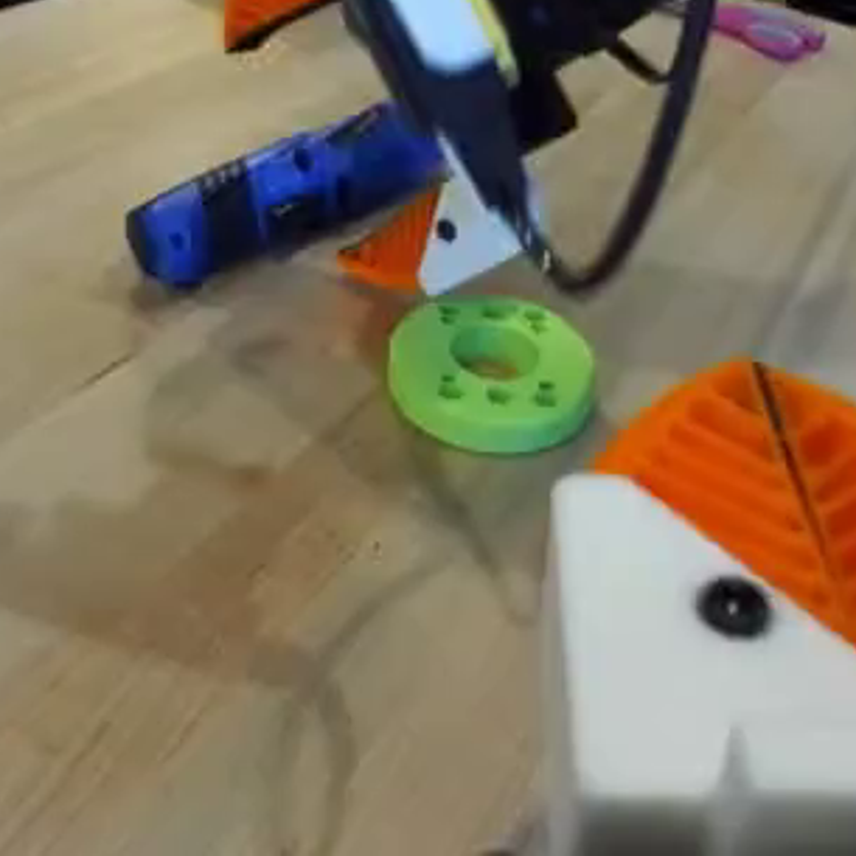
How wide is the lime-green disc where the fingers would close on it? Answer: 0.086 m
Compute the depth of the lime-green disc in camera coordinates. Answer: 0.444 m
